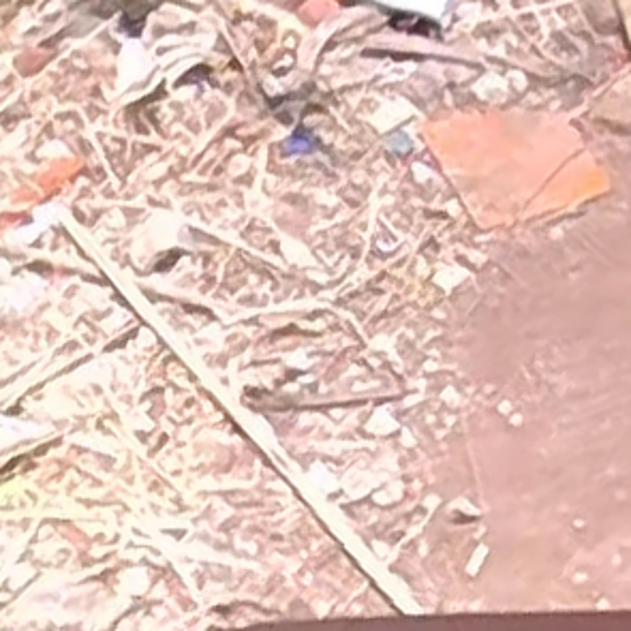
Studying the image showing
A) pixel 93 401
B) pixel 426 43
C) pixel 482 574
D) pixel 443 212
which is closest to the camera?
pixel 482 574

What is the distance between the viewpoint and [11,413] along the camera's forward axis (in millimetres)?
1113

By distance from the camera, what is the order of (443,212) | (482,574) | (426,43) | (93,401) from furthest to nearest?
(426,43)
(443,212)
(93,401)
(482,574)

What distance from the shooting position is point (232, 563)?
100.9 centimetres

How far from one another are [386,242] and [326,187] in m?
0.081

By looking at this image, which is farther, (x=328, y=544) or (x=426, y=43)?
(x=426, y=43)

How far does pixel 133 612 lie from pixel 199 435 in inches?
6.05

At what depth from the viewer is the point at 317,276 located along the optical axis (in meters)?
1.224

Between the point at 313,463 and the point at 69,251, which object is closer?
the point at 313,463

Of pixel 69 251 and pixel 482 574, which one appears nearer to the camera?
pixel 482 574

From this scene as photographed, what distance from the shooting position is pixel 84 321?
117.8cm

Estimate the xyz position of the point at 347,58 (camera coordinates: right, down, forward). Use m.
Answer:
(0.030, -0.238, 1.399)

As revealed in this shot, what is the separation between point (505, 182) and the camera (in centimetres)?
127.9

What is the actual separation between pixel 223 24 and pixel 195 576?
57.5 cm

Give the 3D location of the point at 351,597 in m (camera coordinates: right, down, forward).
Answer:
(0.024, 0.188, 1.001)

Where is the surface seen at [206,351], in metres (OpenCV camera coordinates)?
(-0.082, 0.028, 1.148)

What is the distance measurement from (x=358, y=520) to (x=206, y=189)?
0.367 metres

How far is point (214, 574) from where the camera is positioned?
39.52 inches

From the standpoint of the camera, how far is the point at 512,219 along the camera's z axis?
4.119 ft

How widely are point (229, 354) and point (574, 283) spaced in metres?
0.285

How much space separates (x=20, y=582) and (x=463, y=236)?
1.513 feet

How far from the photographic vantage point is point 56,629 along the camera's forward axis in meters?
0.987

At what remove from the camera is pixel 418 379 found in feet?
3.697
